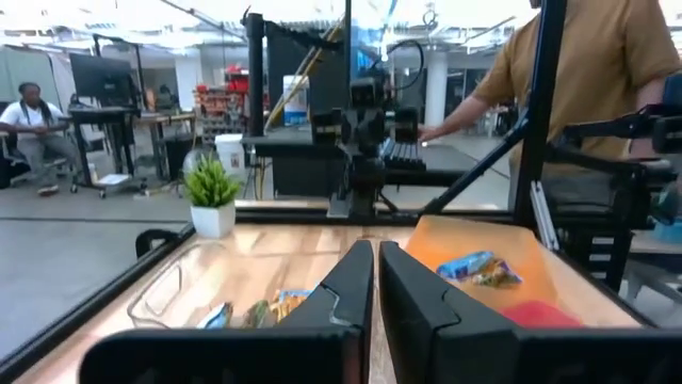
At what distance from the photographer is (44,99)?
11.159 feet

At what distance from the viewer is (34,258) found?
6.740ft

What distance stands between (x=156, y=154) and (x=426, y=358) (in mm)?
3970

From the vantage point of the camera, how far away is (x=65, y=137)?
3425 mm

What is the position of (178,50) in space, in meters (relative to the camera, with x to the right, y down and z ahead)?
(-1.755, -1.534, 3.632)

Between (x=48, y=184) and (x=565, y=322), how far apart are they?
4397 millimetres

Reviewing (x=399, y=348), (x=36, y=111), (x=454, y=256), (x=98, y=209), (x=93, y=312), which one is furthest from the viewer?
(x=36, y=111)

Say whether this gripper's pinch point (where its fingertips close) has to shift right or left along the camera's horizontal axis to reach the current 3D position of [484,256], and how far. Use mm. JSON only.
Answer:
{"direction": "right", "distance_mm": 187}

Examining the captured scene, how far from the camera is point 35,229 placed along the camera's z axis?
7.871 ft

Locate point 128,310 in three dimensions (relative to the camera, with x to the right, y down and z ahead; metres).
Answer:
(-0.251, 0.134, 0.398)

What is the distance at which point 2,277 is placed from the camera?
6.129ft

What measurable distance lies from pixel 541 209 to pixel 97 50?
437.1cm

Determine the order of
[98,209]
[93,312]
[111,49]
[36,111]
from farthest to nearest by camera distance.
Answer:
1. [111,49]
2. [36,111]
3. [98,209]
4. [93,312]

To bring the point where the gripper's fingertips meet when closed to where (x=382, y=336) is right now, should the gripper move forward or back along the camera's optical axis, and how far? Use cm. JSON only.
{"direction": "forward", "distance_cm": 24.0}

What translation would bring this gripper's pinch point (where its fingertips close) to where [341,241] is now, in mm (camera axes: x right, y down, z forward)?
(-14, 53, 430)

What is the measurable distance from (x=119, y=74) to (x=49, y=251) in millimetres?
2091

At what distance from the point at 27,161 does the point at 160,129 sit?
1277 millimetres

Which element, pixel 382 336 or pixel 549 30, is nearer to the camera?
pixel 382 336

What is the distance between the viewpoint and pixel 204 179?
0.649 m

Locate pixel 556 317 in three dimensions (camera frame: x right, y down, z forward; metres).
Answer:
(0.204, 0.117, 0.328)

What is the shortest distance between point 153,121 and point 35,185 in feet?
4.162

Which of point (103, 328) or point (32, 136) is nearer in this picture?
point (103, 328)

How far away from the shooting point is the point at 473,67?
3284 mm

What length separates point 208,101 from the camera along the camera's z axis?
10.884 ft

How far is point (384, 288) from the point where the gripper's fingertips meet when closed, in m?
0.019

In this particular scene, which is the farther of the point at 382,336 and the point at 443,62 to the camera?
the point at 443,62

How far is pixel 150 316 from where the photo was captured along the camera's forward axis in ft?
1.277
